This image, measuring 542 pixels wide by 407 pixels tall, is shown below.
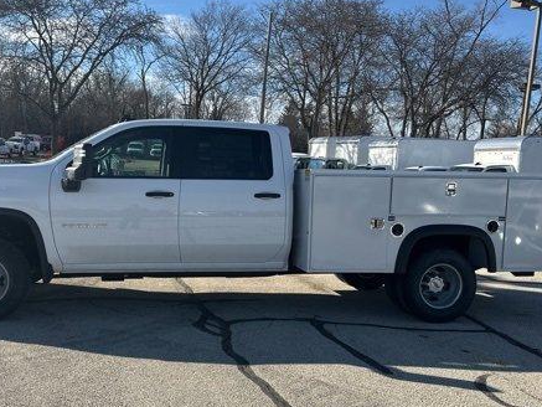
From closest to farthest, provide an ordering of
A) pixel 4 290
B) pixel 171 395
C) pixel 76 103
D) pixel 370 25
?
pixel 171 395
pixel 4 290
pixel 370 25
pixel 76 103

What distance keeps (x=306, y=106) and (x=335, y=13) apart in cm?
794

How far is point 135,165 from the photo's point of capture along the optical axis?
6.23 m

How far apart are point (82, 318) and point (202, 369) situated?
1.94 meters

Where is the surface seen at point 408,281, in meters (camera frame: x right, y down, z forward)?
(1.45, 0.82, 6.82)

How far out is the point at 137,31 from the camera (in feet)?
105

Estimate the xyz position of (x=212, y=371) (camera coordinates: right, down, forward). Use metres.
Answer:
(-0.46, 1.32, 4.92)

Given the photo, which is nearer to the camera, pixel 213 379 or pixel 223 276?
pixel 213 379

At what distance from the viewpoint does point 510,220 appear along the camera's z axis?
687 cm

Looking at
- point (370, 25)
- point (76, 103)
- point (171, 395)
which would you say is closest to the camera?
point (171, 395)

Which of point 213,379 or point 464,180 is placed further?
point 464,180

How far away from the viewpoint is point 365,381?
16.0 feet

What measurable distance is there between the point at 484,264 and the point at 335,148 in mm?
21255

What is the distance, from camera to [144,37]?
3237 cm

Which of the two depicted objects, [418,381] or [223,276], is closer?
[418,381]

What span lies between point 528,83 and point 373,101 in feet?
62.2

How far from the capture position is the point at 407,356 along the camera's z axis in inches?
220

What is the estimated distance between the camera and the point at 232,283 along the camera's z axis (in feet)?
28.0

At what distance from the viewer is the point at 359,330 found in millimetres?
6386

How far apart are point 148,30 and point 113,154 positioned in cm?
2801

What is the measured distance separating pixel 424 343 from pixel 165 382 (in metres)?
2.64

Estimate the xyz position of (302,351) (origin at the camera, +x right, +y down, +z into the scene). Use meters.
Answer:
(0.27, 1.30, 5.56)

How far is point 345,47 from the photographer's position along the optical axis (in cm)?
3618
